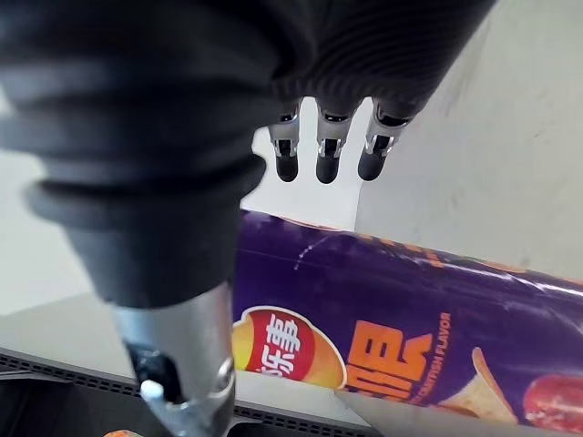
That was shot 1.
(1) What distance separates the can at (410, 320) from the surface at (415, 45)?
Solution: 90 mm
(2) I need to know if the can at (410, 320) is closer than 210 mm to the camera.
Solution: Yes.
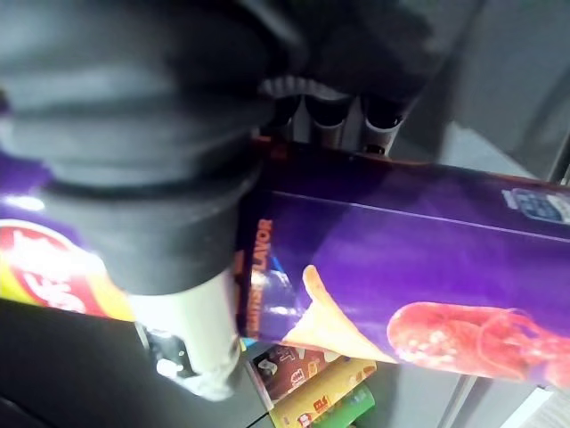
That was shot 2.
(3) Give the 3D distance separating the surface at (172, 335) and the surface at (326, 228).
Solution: It comes to 51 mm.
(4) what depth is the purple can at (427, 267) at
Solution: Estimated at 79 mm.
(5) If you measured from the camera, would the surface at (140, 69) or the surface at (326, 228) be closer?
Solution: It looks like the surface at (140, 69) is nearer.
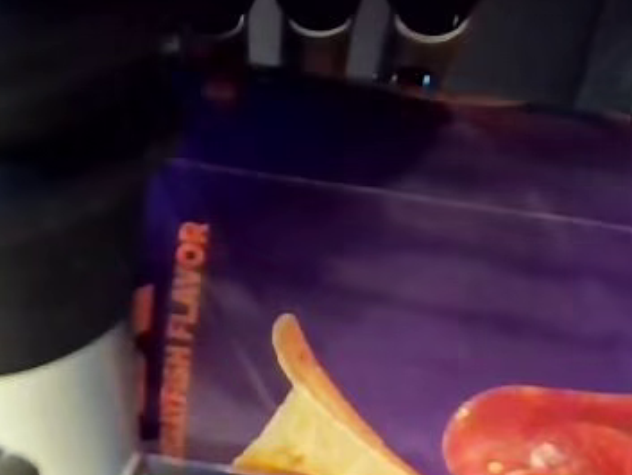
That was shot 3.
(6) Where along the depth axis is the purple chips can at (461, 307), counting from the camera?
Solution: The purple chips can at (461, 307) sits about 86 mm away.
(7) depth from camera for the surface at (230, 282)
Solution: That's 81 mm.
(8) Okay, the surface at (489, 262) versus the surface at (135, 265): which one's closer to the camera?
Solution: The closer one is the surface at (135, 265).
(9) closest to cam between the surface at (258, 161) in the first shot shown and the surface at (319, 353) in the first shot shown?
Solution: I'd say the surface at (258, 161) in the first shot shown.
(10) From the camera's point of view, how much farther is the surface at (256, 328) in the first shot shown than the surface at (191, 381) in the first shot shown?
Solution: Roughly 37 mm.
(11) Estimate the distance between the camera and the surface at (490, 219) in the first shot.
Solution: The surface at (490, 219) in the first shot sits about 335 mm away.
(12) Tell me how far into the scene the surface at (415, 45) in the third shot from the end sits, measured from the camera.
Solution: It's about 63 mm away.
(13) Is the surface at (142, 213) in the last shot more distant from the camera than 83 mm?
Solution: No.
